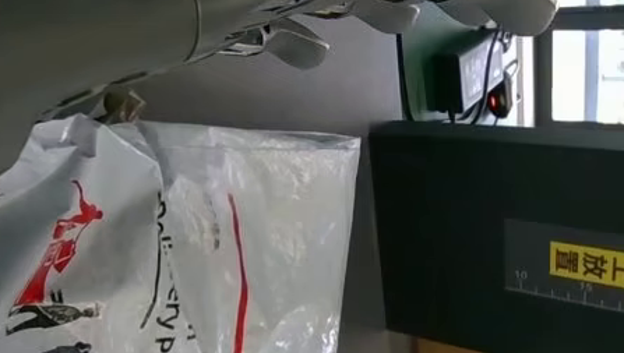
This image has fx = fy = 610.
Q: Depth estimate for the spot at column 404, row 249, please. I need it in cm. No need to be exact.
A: 38 cm.
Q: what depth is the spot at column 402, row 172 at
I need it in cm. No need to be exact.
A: 36 cm.
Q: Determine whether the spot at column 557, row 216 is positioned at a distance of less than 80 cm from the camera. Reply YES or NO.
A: YES.
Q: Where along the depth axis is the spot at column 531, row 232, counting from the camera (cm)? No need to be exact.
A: 32 cm.
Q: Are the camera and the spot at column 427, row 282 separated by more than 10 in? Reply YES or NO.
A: YES.
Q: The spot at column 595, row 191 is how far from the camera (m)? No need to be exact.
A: 0.29 m.
